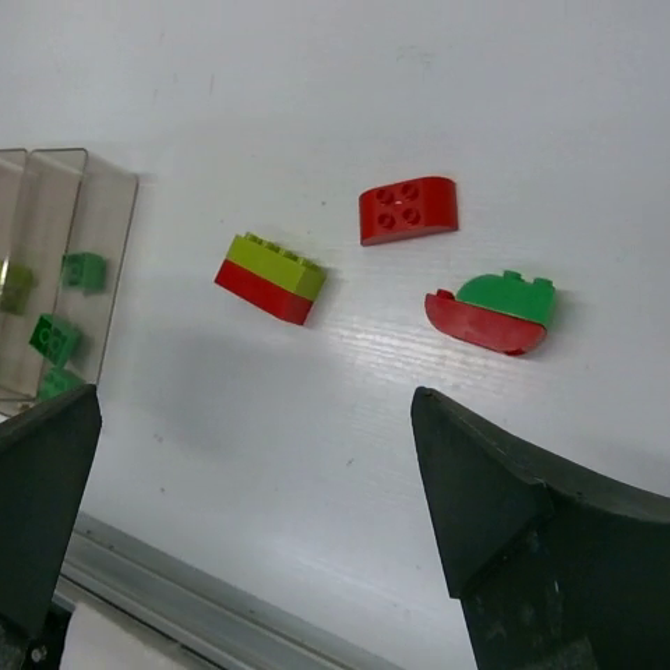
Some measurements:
### To make space for a caption beside the green brick at (270, 261), away from the red lego at (416, 208), should the image be padded on the right or left edge?
left

### To shift a zoomed-in viewing window from the red lego at (416, 208) over to the green brick at (270, 261), would the window move right or left?
left

### To keep a napkin apart from the small green lego at (56, 338), which side of the photo, left or right, should it be placed on?
right

